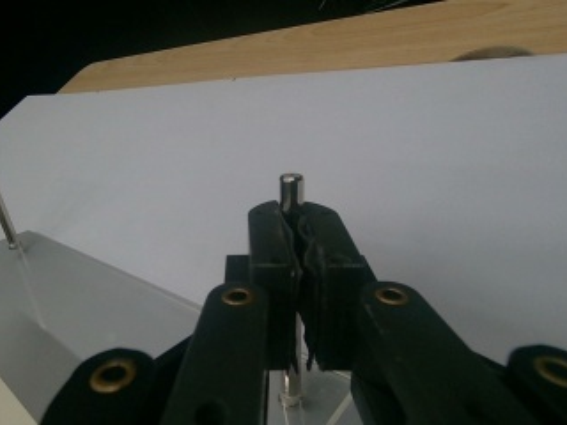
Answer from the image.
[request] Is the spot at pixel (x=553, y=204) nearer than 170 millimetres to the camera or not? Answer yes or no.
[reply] Yes.
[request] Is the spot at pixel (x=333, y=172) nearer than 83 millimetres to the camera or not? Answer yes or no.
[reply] No.
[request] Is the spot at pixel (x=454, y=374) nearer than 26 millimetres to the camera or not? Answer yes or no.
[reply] No.
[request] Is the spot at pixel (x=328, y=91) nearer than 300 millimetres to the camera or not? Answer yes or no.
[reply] Yes.
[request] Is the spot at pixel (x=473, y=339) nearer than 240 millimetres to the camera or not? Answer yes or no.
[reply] Yes.
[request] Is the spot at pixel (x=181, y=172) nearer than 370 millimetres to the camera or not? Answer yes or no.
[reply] Yes.
